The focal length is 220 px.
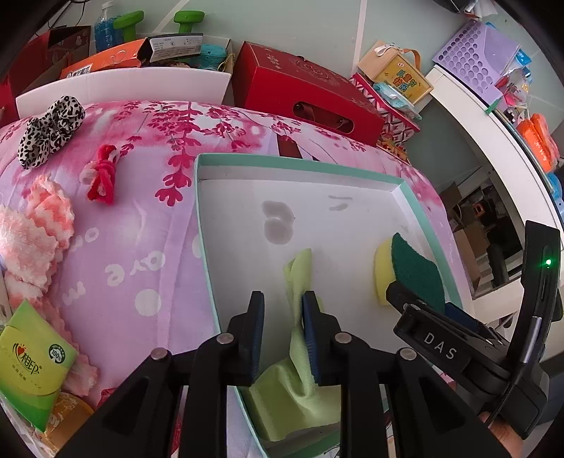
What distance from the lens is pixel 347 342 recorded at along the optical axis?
0.075 metres

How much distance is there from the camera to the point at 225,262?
15.7 centimetres

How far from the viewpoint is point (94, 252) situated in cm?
11.6

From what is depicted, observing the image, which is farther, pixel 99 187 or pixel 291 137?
pixel 291 137

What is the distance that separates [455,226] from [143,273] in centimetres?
179.2

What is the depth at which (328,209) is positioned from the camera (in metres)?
0.226

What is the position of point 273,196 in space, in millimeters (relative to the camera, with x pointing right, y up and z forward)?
(-7, 44, 204)

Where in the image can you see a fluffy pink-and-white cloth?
(31, 232)

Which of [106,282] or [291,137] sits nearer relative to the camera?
[106,282]

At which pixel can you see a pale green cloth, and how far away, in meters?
(300,380), 0.106 meters

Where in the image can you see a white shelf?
(494, 134)

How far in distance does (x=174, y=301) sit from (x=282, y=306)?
7.9 centimetres

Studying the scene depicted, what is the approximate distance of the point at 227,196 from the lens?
0.184m

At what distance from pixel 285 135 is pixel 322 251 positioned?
0.168 metres

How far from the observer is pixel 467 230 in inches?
42.36

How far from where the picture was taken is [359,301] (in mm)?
188

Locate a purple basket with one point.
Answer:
(472,59)

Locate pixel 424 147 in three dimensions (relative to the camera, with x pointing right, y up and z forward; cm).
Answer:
(75.9, 50.4, 87.5)

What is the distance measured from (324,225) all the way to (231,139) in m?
0.140

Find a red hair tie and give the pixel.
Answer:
(102, 179)

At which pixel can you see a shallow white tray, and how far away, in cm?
[300, 163], 20.7 cm

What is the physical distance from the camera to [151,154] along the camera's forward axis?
0.171 m
